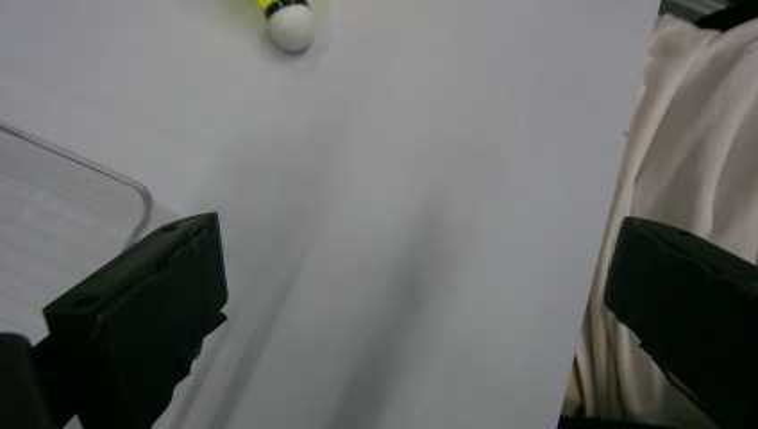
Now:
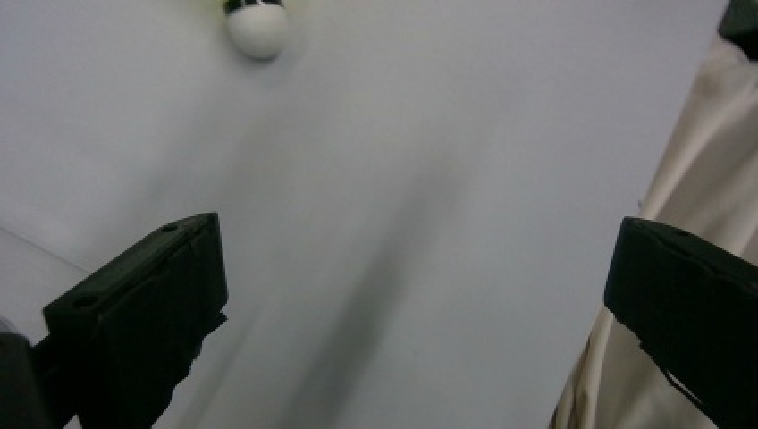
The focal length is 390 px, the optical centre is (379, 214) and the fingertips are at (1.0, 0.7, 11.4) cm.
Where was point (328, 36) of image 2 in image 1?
[344, 35]
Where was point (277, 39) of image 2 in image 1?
[305, 35]
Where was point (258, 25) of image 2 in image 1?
[289, 23]
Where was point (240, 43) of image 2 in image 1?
[276, 38]
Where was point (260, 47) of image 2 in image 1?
[291, 42]
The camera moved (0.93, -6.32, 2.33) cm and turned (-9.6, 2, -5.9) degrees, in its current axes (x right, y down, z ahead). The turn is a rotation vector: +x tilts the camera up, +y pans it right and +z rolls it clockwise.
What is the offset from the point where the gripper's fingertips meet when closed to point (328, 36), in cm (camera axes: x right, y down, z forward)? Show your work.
In image 1: (344, 35)
Lens distortion: small
Corrected for the turn = (344, 35) rotated by (9.6, -2, 5.9) degrees = (350, -56)
Disparity in y = -56 - 36 = -92 px
Pixels from centre = -56 - 214 = -270 px
Depth = (focal length × move down - pixels from centre × move ahead) / disparity = (390 × (-6.32) - (-270) × 2.33) / (-92) = (-2464.8 - (-629.1)) / (-92) = -1835.7 / (-92) = 20.0 cm
Right of the camera = (x - centre x) × depth / focal length = (328 - 379) × 20.0 / 390 = -2.6 cm
Down from the camera = (y - centre y) × depth / focal length = (36 - 214) × 20.0 / 390 = -9.1 cm
Offset = (right, down, depth) - fingertips = (-2.6, -9.1, 20.0) - (1.0, 0.7, 11.4) = (-3.6, -9.8, 8.6) cm
Is that point where the fingertips would close? no
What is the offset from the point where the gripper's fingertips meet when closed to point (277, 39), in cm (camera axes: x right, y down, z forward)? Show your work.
In image 1: (305, 35)
Lens distortion: small
Corrected for the turn = (305, 35) rotated by (9.6, -2, 5.9) degrees = (307, -62)
Disparity in y = -62 - 39 = -101 px
Pixels from centre = -62 - 214 = -276 px
Depth = (focal length × move down - pixels from centre × move ahead) / disparity = (390 × (-6.32) - (-276) × 2.33) / (-101) = (-2464.8 - (-643.08)) / (-101) = -1821.72 / (-101) = 18.0 cm
Right of the camera = (x - centre x) × depth / focal length = (277 - 379) × 18.0 / 390 = -4.7 cm
Down from the camera = (y - centre y) × depth / focal length = (39 - 214) × 18.0 / 390 = -8.1 cm
Offset = (right, down, depth) - fingertips = (-4.7, -8.1, 18.0) - (1.0, 0.7, 11.4) = (-5.7, -8.8, 6.6) cm
Is that point where the fingertips would close? no
